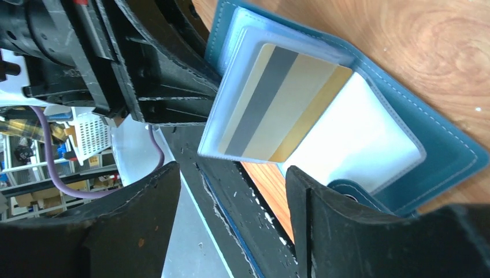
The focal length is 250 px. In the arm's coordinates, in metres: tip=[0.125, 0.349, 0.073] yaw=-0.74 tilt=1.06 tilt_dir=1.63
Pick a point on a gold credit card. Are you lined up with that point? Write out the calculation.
Gold credit card: pixel (294, 82)
Where the gripper would land, going straight down: (291, 152)
Gap right in the image: about 0.022 m
Gap up in the image: about 0.050 m
Image right, in the arm's axes = (cos(yaw), sin(yaw)) = (cos(-0.74), sin(-0.74)) = (0.738, -0.674)
Image up, in the arm's axes = (-sin(yaw), cos(yaw)) = (0.674, 0.738)
Move = gap right * image right + gap up * image up = 0.022 * (0.738, -0.674) + 0.050 * (0.674, 0.738) = (0.050, 0.022) m
Target = tip + move = (0.125, 0.349) + (0.050, 0.022) = (0.175, 0.371) m
Distance to move = sqrt(0.050^2 + 0.022^2) = 0.055 m
Lined up (within 0.02 m)? 0.055 >= 0.02, so no
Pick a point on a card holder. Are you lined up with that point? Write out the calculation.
Card holder: pixel (456, 158)
Where the gripper would land, going straight down: (291, 152)
Gap right in the image: about 0.091 m
Gap up in the image: about 0.016 m (measured in the arm's xy plane; from this camera angle, the point appears below the landing spot)
Image right, in the arm's axes = (cos(yaw), sin(yaw)) = (cos(-0.74), sin(-0.74)) = (0.738, -0.674)
Image up, in the arm's axes = (-sin(yaw), cos(yaw)) = (0.674, 0.738)
Move = gap right * image right + gap up * image up = 0.091 * (0.738, -0.674) + 0.016 * (0.674, 0.738) = (0.078, -0.050) m
Target = tip + move = (0.125, 0.349) + (0.078, -0.050) = (0.203, 0.299) m
Distance to move = sqrt(0.078^2 + (-0.050)^2) = 0.093 m
Lined up (within 0.02 m)? 0.093 >= 0.02, so no
